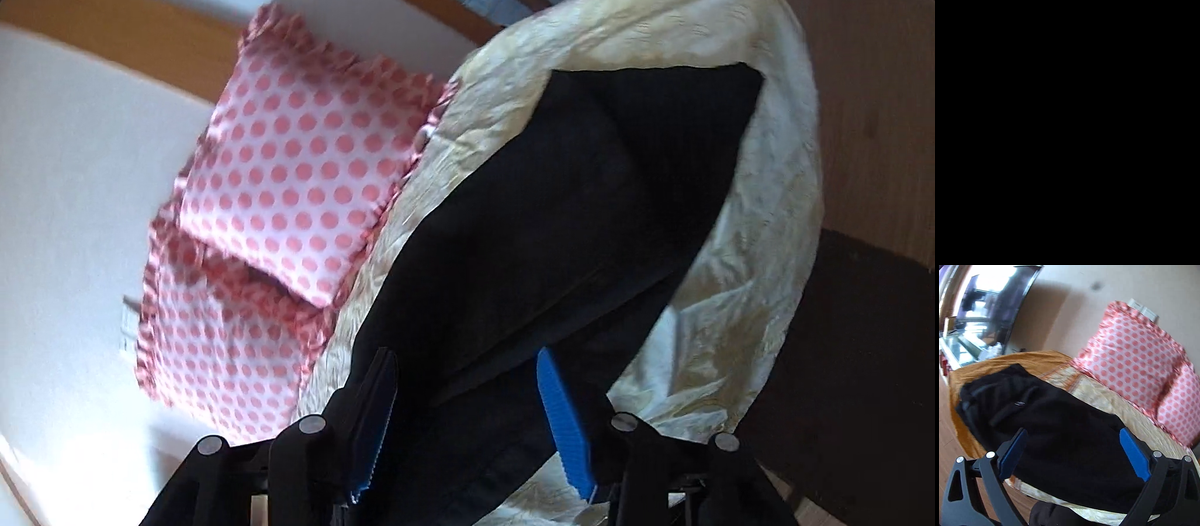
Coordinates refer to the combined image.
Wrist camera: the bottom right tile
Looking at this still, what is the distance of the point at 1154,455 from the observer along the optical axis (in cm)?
6.1

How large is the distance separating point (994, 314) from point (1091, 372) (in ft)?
2.51

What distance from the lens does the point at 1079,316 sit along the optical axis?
2.017 ft

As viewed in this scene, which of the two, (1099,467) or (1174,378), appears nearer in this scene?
(1099,467)

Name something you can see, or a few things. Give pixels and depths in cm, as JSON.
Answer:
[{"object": "orange sheet", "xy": [1034, 359], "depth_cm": 46.0}]

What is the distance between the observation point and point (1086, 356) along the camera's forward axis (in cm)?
60.6

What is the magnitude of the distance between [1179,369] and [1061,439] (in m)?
0.70

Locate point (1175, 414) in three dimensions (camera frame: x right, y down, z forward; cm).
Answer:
(55.0, 10.0, 46.1)

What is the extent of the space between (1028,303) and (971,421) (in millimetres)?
880

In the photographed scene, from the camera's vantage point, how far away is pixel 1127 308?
0.49 metres

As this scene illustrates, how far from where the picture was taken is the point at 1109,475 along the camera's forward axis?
0.18 metres

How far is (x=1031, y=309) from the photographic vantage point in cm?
67.9

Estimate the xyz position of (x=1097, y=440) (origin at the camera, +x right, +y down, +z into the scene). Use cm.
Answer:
(5.9, 9.6, 24.8)

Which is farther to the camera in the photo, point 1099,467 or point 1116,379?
point 1116,379

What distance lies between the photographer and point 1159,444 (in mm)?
362

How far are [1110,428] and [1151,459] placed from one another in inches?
8.96

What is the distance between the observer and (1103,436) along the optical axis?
0.26 meters

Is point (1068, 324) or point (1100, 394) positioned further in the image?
point (1068, 324)
